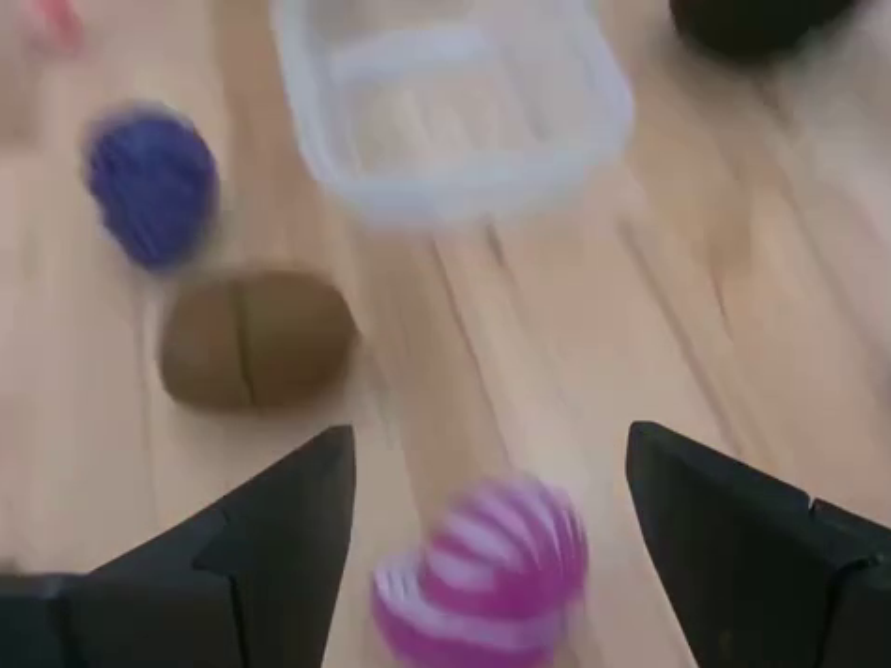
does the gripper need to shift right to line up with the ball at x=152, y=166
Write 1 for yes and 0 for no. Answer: 0
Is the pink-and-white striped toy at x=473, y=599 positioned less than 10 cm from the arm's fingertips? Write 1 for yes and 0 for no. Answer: 1
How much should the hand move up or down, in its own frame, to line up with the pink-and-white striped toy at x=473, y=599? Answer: Down: 2.5 in.
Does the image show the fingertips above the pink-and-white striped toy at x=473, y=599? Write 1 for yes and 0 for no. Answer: 1.
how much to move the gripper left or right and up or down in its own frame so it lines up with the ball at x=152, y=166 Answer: Left: 4.6 in; up: 1.5 in.
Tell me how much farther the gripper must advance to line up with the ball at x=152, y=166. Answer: Roughly 5.6 in.
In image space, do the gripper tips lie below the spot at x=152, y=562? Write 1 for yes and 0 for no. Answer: 0.
